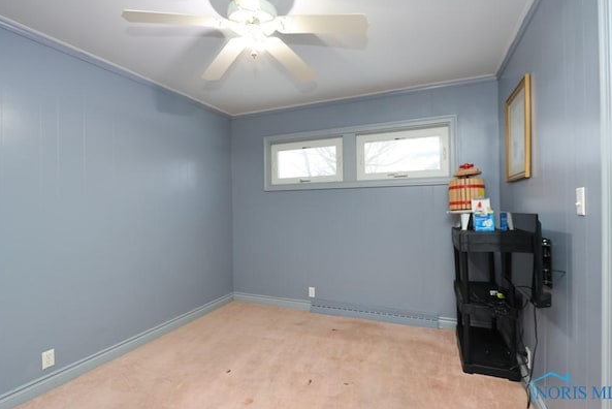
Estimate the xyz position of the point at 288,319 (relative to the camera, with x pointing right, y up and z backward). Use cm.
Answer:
(-19, -124, -313)

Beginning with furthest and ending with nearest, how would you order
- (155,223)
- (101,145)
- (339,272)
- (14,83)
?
(339,272) > (155,223) > (101,145) > (14,83)

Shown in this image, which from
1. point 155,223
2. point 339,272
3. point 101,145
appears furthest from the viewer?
point 339,272

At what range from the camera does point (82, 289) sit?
2.20m

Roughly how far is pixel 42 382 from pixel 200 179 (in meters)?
2.07

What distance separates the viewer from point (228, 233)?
3.72 m

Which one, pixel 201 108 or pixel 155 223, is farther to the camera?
pixel 201 108

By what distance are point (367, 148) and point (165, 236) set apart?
229cm

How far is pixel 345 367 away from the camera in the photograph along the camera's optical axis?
2193 millimetres

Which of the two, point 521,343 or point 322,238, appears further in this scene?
point 322,238

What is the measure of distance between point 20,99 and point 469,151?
3.53 metres

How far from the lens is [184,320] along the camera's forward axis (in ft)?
9.98

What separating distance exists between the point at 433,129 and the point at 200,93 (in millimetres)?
2456

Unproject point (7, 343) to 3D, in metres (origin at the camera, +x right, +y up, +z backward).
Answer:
(-1.84, -0.85, -1.82)

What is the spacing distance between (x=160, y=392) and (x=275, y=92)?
2743mm

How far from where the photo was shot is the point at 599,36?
1.02 metres

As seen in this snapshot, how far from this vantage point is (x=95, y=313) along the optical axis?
2281 mm

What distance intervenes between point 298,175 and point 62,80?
7.42 feet

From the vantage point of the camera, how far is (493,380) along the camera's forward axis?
197 centimetres

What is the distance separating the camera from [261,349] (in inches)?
98.0

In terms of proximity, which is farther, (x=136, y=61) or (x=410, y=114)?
(x=410, y=114)

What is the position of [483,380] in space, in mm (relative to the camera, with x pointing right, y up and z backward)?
(1224, -1210, -1976)

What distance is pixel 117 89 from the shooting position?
8.02ft
